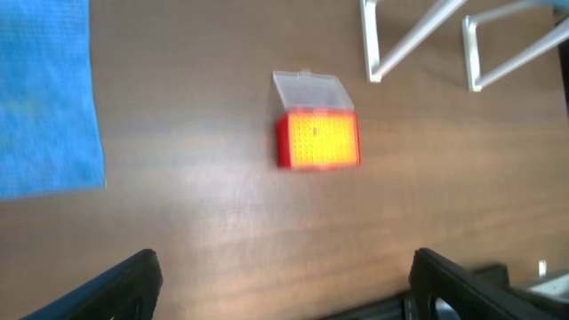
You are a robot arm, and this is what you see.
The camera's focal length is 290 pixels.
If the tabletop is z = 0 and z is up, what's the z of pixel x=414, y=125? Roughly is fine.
0.00m.
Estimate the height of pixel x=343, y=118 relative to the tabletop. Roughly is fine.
0.06m.
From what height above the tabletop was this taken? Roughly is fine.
0.45m.
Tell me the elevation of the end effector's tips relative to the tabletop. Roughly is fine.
0.36m.
